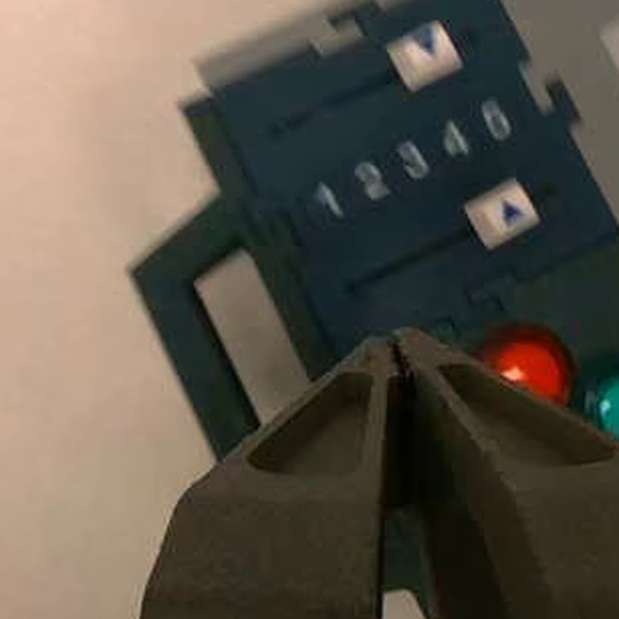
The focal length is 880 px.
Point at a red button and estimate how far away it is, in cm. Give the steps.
Position in the image: (525, 353)
Edges: (492, 337), (571, 377)
Size in the image = √((571 - 492)² + (377 - 337)²) = 89 px
Real size ≈ 2.7 cm
Distance from the camera = focal length · real size / size in the image = 880 · 2.7 / 89 = 26.7 cm
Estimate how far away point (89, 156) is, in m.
0.36
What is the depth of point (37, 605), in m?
0.34
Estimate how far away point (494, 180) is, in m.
0.28
